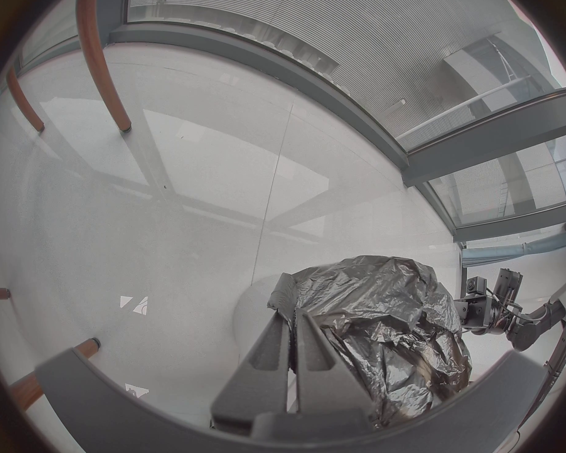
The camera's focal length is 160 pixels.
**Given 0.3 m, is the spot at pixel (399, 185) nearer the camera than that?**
No.

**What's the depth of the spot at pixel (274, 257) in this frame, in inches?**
It's about 12.5 in away.

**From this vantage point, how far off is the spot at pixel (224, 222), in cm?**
Looks like 28.5 cm.

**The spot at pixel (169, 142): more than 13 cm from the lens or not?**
Yes.

